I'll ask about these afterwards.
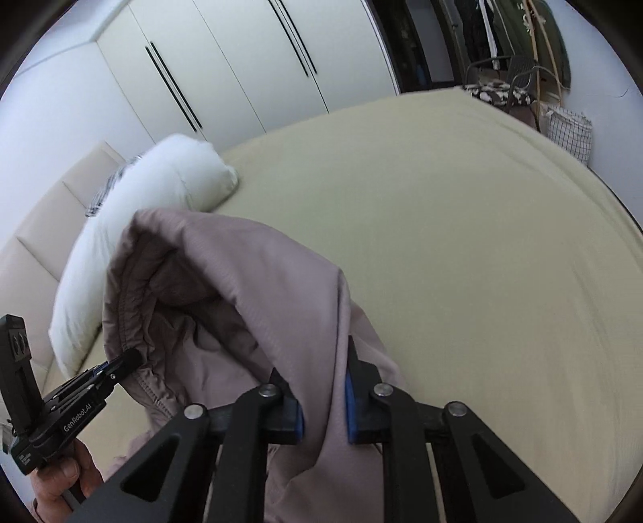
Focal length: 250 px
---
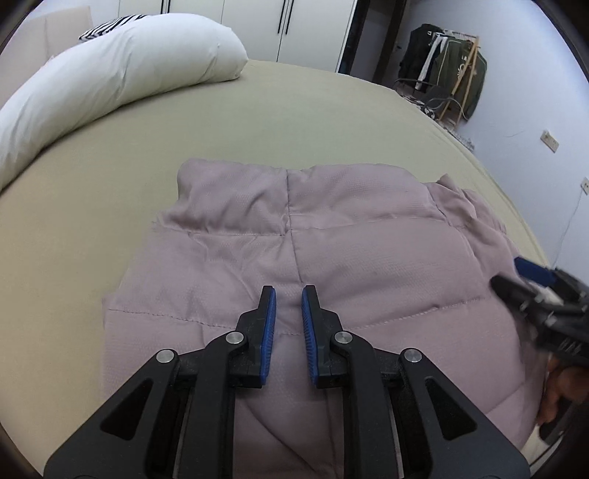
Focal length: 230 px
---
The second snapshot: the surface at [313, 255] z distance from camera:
16 centimetres.
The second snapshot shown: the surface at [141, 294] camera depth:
13 centimetres.
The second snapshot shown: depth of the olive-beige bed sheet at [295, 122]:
42 centimetres.
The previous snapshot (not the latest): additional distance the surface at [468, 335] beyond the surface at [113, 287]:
6 centimetres.
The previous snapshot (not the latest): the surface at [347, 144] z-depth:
55 centimetres.
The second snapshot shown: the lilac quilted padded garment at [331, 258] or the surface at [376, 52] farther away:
The surface at [376, 52].
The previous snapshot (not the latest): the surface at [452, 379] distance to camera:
18 centimetres.
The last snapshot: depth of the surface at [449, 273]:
15 centimetres.
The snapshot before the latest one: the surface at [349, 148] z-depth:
53 centimetres.
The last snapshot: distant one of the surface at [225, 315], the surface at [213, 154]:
The surface at [213, 154].
